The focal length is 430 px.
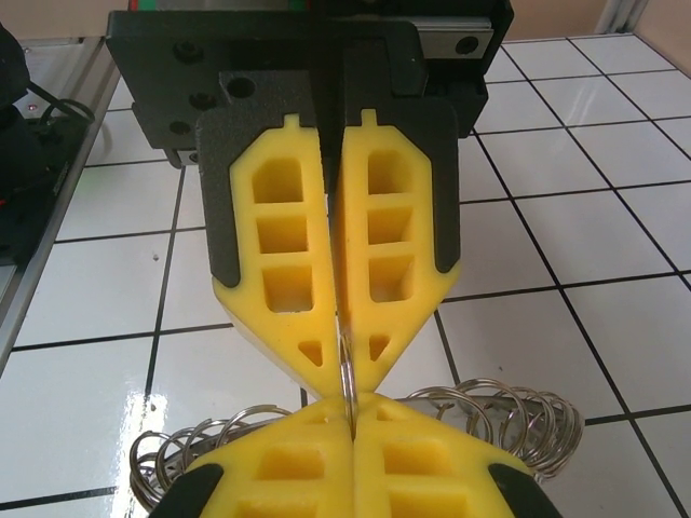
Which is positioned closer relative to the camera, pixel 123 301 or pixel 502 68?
pixel 123 301

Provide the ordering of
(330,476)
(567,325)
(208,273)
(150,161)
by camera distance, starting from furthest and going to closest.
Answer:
(150,161) → (208,273) → (567,325) → (330,476)

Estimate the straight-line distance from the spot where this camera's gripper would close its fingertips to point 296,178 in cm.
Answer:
5.5

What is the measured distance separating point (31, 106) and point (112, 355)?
35.7 cm

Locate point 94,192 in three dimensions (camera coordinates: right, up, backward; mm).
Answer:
(-232, 66, -391)

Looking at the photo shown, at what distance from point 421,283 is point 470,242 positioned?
10.80 inches

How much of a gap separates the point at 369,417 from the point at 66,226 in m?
0.381

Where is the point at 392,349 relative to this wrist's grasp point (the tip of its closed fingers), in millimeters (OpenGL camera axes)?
(8, 16, -1)

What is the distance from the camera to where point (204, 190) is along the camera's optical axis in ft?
0.295

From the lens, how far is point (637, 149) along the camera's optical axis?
433mm

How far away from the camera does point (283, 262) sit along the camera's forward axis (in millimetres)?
91

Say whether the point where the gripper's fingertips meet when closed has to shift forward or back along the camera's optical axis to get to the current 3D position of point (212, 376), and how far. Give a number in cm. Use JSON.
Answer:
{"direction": "forward", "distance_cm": 18.7}

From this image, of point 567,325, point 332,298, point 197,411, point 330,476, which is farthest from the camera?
point 567,325

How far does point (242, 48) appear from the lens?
0.097 metres

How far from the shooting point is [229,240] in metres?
0.090

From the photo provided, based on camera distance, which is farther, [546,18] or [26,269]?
[546,18]

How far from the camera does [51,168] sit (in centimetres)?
39.2

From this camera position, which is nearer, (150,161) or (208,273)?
(208,273)

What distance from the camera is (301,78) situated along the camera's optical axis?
0.097 meters

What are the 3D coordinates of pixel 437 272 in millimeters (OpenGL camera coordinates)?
(21, -2, -95)

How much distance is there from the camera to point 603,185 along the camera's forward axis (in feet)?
1.307

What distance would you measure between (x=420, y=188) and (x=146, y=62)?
69mm

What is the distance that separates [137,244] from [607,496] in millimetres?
369

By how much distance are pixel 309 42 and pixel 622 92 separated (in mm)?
551

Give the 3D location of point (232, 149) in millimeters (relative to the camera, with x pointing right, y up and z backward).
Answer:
(-24, 24, -91)

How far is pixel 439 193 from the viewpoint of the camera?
96 mm

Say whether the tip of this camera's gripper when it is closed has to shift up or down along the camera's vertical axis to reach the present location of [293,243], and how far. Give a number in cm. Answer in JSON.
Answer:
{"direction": "up", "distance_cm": 3.9}
